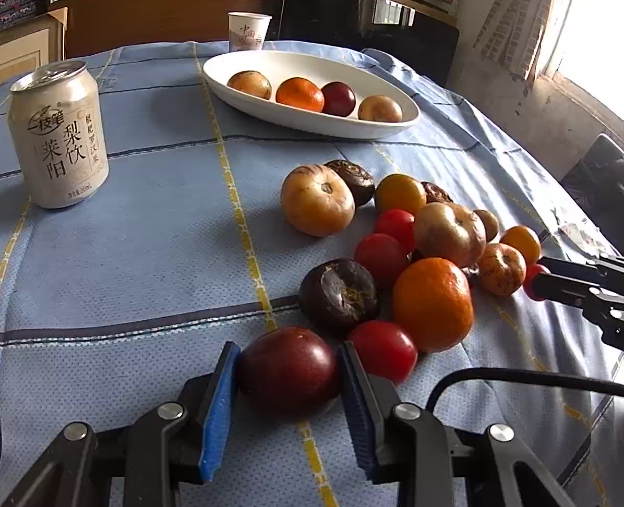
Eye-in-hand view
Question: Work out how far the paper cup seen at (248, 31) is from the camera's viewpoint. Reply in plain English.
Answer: Its depth is about 42.2 cm.

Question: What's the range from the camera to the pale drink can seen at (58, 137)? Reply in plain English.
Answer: Its depth is about 13.4 cm.

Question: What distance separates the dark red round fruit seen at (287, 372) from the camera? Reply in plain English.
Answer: About 10.1 cm from the camera.

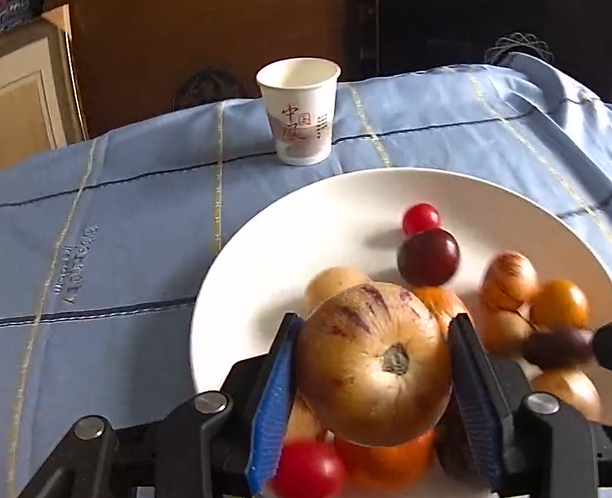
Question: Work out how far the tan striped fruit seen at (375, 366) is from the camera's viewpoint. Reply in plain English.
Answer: Its depth is about 10.2 cm.

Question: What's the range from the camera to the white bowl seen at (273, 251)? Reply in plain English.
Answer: Its depth is about 27.4 cm.

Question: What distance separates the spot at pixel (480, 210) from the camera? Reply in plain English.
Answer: About 28.6 cm from the camera.

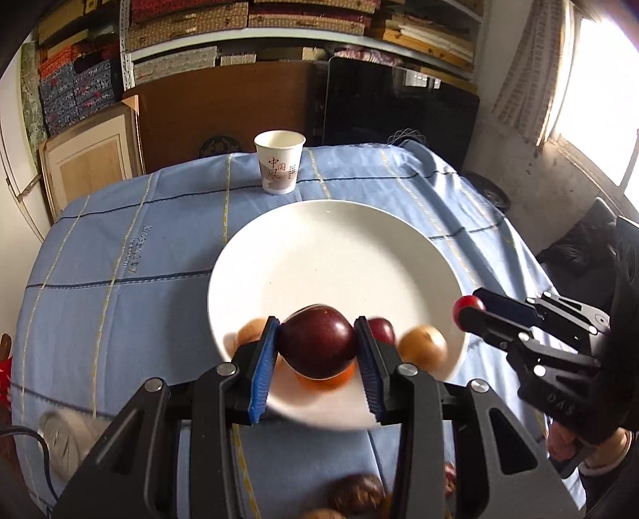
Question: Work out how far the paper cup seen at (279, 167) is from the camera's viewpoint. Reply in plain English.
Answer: Its depth is about 32.6 cm.

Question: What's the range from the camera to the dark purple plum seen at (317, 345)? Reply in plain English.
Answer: Its depth is about 10.3 cm.

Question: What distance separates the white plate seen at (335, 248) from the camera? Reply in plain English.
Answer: About 29.3 cm from the camera.

